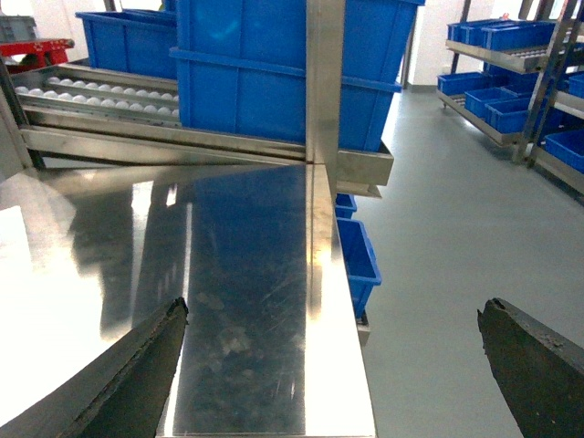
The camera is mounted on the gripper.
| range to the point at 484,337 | 9.8 cm |
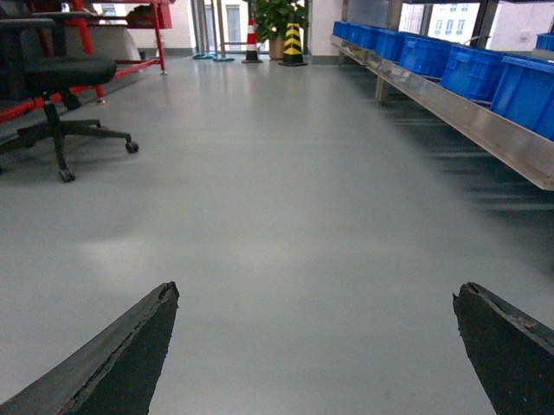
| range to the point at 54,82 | 138.7 cm |
